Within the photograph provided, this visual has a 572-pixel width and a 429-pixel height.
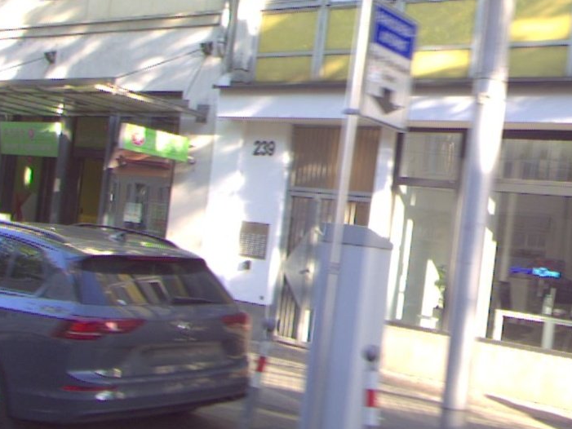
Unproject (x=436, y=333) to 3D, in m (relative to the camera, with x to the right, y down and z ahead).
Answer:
(1.83, 1.42, 9.76)

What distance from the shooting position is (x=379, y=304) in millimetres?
5109

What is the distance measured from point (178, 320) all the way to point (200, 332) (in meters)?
0.17

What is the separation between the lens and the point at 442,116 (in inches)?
377

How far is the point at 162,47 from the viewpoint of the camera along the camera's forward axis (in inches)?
544

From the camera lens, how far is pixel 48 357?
18.5ft

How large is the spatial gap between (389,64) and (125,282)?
7.56ft

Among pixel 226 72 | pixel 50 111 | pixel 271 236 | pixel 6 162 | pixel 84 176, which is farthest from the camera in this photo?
pixel 84 176

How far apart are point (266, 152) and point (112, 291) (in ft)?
21.4

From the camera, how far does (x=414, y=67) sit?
17.9 ft

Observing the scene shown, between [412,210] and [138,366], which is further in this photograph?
[412,210]

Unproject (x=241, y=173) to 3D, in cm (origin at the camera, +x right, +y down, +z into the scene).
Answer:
(-59, -57, 1244)

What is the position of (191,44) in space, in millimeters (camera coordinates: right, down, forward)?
(-1360, -2507, 13365)

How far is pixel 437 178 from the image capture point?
11.2m

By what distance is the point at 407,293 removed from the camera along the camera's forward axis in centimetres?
1090

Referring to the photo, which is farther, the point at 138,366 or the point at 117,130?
the point at 117,130

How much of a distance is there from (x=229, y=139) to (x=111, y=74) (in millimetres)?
3139

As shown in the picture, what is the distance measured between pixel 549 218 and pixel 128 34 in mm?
7655

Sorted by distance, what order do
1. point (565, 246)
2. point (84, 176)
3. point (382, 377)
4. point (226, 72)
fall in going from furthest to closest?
point (84, 176), point (565, 246), point (226, 72), point (382, 377)

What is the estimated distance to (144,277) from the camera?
6.15 metres

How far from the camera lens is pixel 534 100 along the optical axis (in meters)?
8.69

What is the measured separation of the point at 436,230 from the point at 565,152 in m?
2.10

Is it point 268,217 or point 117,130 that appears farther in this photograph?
point 117,130
